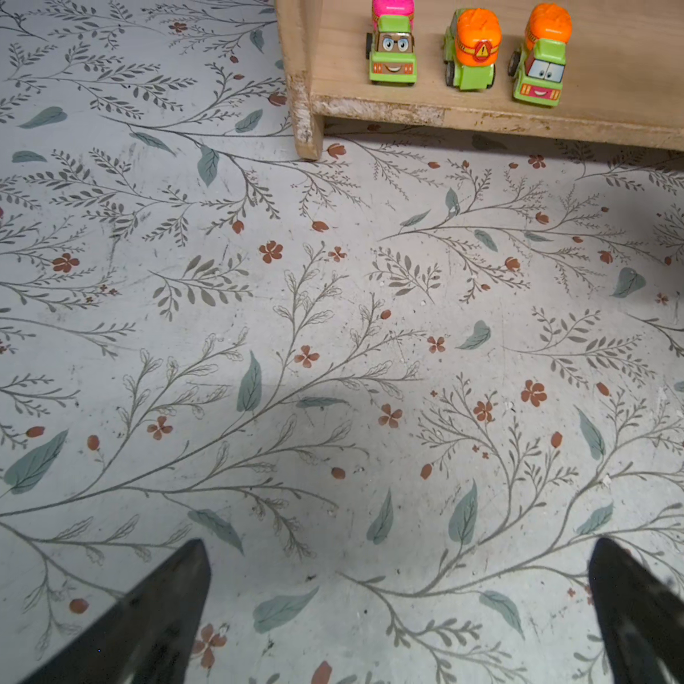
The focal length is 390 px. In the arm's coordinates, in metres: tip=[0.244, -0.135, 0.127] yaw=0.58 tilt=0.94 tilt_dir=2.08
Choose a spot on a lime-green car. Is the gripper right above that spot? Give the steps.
Lime-green car: at (392, 60)
Spot straight below the gripper: (372, 559)
Offset right in the image ≈ 0.002 m
Offset up in the image ≈ 0.251 m
Image right, in the arm's axes = (cos(yaw), sin(yaw)) = (cos(0.58), sin(0.58)) = (0.836, 0.548)
Image up, in the arm's axes = (-sin(yaw), cos(yaw)) = (-0.548, 0.836)
Move = offset right · image right + offset up · image up = 0.002 · (0.836, 0.548) + 0.251 · (-0.548, 0.836) = (-0.136, 0.211) m
New position = tip + move = (0.244, -0.135) + (-0.136, 0.211) = (0.108, 0.076) m
Length of the move = √((-0.136)² + 0.211²) = 0.251 m
Lined up (within 0.02 m)? 0.251 ≥ 0.02, so no
